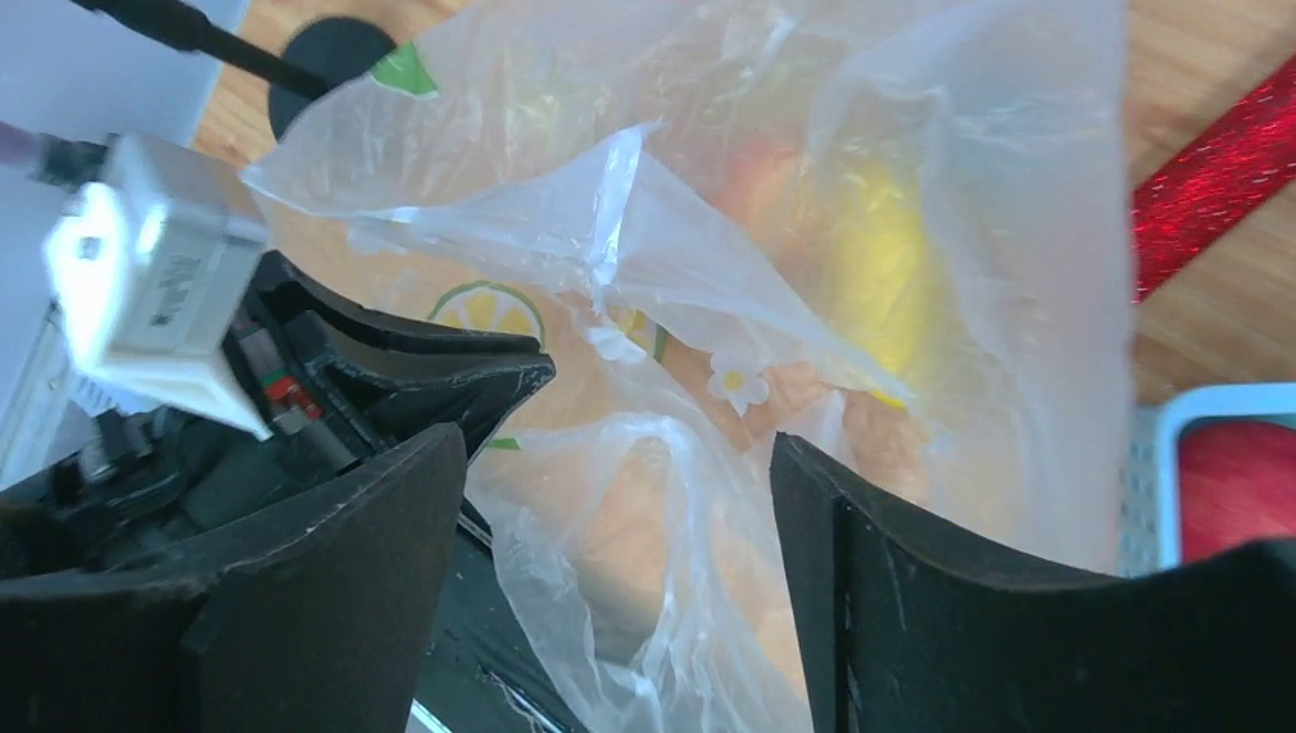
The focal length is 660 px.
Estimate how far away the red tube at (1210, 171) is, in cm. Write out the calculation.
True size ≈ 3.7 cm
Endpoints: (1188, 145), (1246, 214)
Apparent size = √((1246 - 1188)² + (214 - 145)²) = 90 px
Distance = focal length · true size / apparent size = 660 · 3.7 / 90 = 27.1 cm
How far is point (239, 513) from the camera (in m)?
0.197
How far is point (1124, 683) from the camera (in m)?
0.044
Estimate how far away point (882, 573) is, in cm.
8.0
